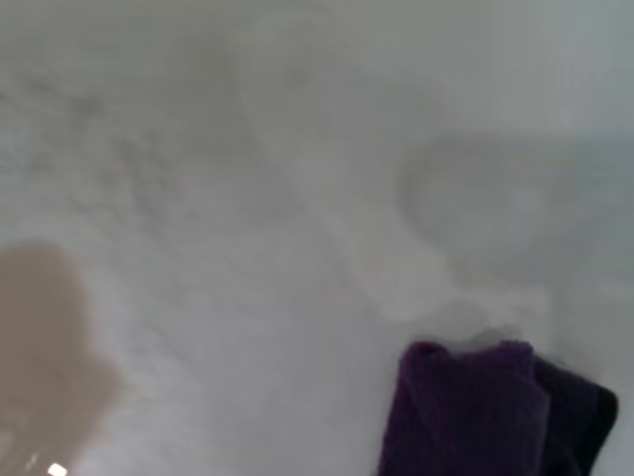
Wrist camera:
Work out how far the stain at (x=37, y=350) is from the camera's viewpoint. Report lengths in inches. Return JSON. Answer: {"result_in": 9.1}
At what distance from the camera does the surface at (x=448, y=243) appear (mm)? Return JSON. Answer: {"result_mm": 250}
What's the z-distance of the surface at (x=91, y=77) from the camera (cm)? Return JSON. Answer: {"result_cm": 24.4}
